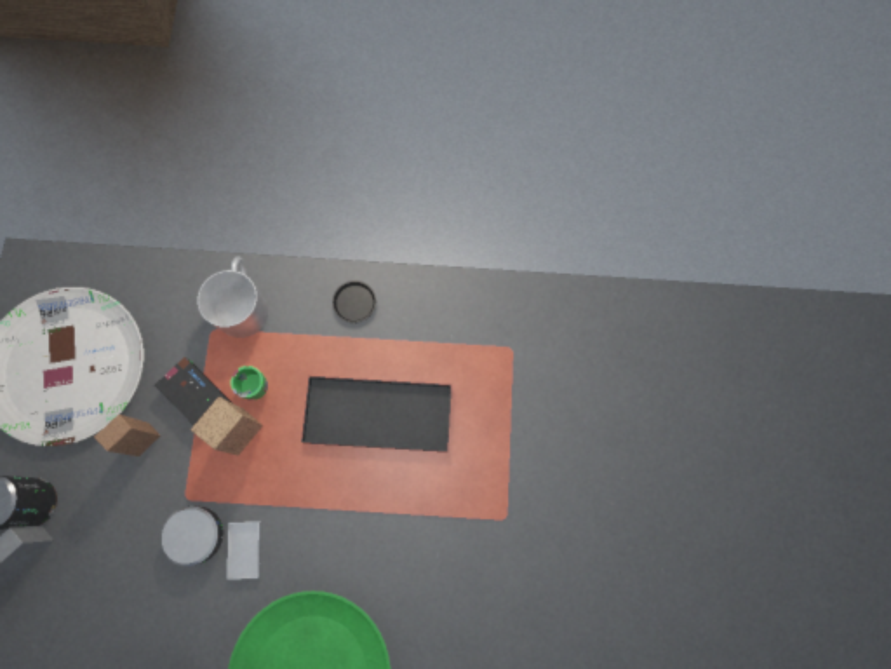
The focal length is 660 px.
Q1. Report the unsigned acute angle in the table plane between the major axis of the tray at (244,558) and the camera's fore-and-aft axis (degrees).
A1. 4

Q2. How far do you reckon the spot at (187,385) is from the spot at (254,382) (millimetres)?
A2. 102

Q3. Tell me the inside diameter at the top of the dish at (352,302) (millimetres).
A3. 68

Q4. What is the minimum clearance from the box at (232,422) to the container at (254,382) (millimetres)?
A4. 14

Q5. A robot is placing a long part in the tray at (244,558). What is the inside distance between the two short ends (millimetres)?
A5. 77

